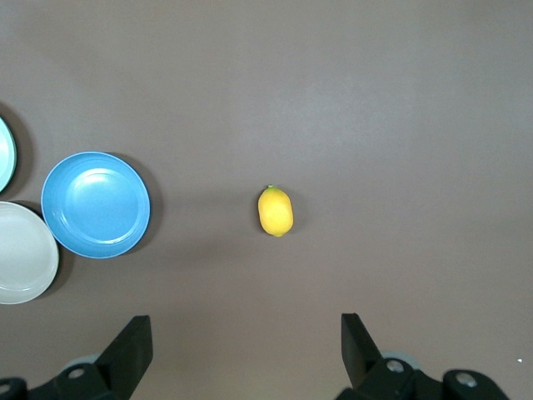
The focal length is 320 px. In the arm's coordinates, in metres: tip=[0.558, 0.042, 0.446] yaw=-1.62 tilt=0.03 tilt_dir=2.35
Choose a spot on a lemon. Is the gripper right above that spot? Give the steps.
Lemon: at (275, 206)
Where the gripper would land: (264, 204)
Offset right in the image ≈ 0.018 m
Offset up in the image ≈ -0.002 m
Image right, in the arm's axes = (cos(yaw), sin(yaw)) = (cos(-1.62), sin(-1.62)) = (-0.049, -0.999)
Image up, in the arm's axes = (-sin(yaw), cos(yaw)) = (0.999, -0.049)
Move = offset right × image right + offset up × image up = 0.018 × (-0.049, -0.999) + (-0.002) × (0.999, -0.049) = (-0.003, -0.018) m
Target = tip + move = (0.558, 0.042) + (-0.003, -0.018) = (0.555, 0.024) m
Length of the move = √((-0.003)² + (-0.018)²) = 0.018 m
Lined up (within 0.02 m)? 0.018 < 0.02, so yes
